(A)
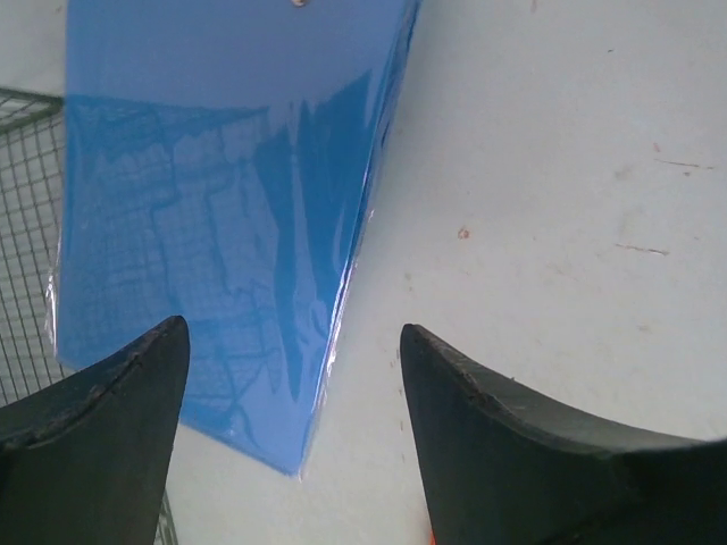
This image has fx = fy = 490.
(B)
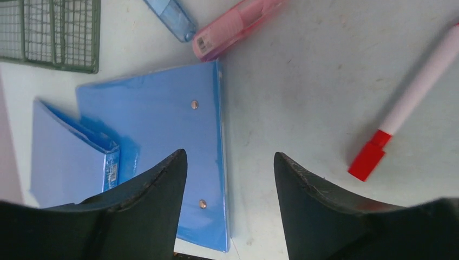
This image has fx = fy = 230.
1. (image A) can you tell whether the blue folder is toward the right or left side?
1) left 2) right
1)
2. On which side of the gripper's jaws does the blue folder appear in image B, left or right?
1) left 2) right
1)
